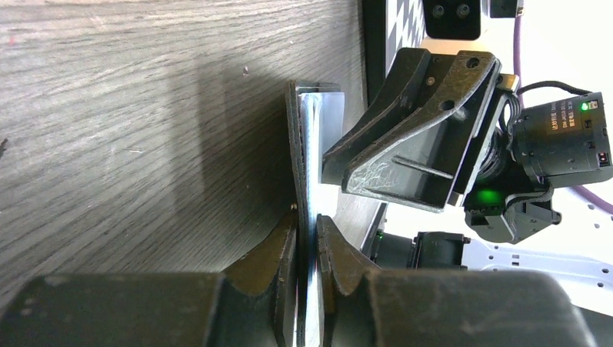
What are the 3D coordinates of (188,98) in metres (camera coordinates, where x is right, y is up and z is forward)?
(-0.039, 0.025, 0.111)

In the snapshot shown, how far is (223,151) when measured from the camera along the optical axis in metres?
0.135

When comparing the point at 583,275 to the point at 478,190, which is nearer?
the point at 478,190

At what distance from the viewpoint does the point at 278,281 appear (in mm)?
77

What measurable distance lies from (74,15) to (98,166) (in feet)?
0.116

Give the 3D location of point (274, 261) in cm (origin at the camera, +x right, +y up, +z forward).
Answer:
(-0.9, -2.3, 8.8)

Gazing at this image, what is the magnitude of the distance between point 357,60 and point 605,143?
7.47 inches

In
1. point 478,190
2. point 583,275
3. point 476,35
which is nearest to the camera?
point 476,35

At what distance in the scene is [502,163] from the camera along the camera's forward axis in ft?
0.895

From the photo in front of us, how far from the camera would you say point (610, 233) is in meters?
0.310

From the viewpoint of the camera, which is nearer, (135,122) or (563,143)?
(135,122)

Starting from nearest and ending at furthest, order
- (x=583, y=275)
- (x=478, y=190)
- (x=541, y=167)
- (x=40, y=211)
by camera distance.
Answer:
1. (x=40, y=211)
2. (x=541, y=167)
3. (x=478, y=190)
4. (x=583, y=275)

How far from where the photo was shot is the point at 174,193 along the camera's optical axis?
113 mm

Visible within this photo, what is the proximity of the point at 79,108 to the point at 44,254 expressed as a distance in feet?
0.114

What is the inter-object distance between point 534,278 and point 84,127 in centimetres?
9.3

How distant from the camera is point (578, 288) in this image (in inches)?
15.44

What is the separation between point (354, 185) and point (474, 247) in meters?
0.387

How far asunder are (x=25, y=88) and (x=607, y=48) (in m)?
0.752

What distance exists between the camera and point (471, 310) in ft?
0.102

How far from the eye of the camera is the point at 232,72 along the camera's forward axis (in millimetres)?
131

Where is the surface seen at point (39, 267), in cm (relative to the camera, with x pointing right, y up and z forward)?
(-6.1, -2.2, 7.6)

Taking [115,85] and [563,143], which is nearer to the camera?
[115,85]

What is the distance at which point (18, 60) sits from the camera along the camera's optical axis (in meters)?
0.066
